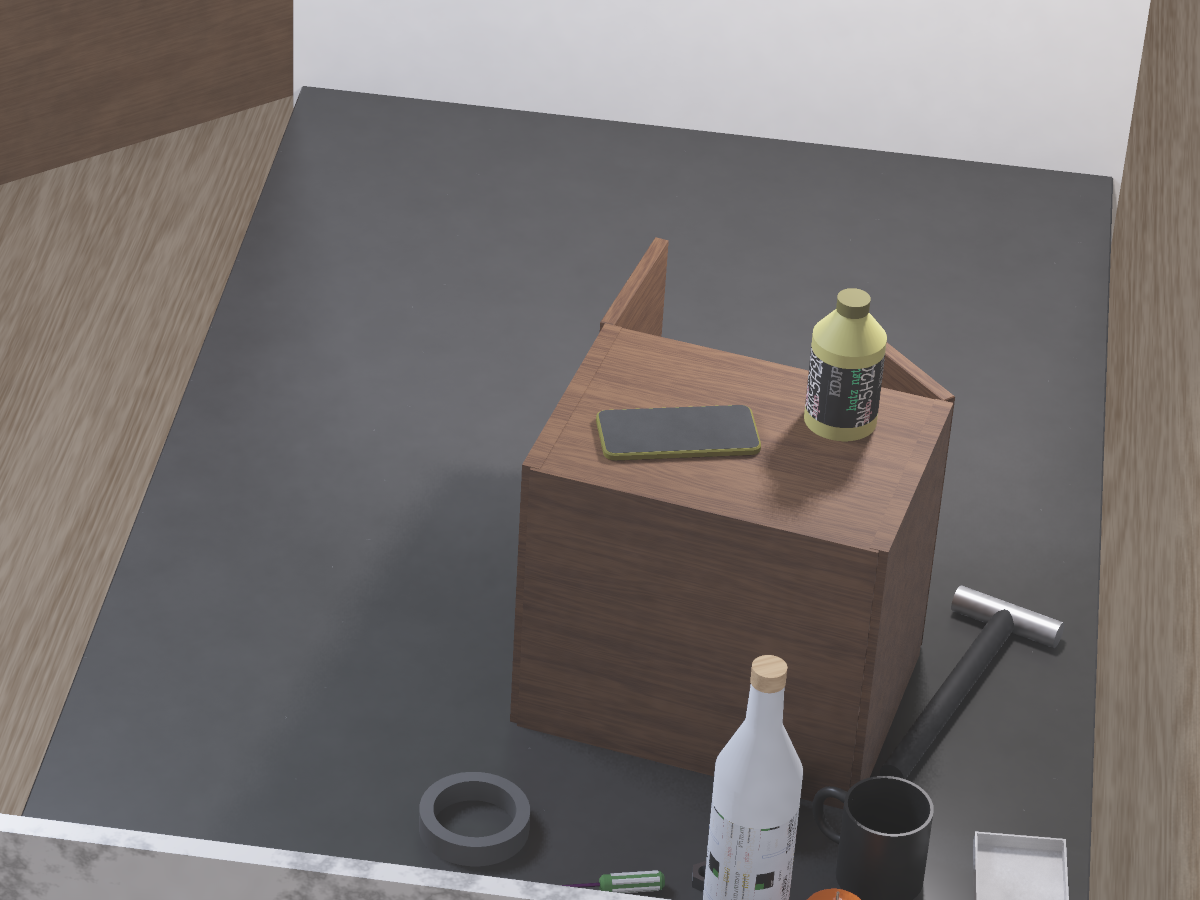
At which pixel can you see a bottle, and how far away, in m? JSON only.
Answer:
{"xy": [755, 798], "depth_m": 3.119}

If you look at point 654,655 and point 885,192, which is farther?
point 885,192

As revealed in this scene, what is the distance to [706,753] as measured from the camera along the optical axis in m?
3.403

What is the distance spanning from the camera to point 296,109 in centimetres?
433.0

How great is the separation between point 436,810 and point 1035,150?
134.2 cm

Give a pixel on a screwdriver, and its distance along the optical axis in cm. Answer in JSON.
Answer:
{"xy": [628, 882], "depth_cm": 327.3}

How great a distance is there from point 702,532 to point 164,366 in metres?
2.152

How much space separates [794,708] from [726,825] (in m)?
0.217

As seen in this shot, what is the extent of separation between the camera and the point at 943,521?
374.9 centimetres

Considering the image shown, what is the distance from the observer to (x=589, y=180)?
423.7 centimetres

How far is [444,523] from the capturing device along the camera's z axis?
370.4 centimetres

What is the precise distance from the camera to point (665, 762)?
11.240 feet

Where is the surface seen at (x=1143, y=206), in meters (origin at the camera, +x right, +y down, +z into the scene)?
(0.858, -0.384, 5.753)

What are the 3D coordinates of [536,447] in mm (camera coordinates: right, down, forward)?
(-58, -2, 3303)

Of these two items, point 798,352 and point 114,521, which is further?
point 114,521

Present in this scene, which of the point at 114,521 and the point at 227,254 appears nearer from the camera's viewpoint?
the point at 114,521

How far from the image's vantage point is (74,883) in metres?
2.948

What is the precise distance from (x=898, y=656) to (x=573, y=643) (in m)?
0.310

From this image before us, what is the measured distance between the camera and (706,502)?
3251 millimetres
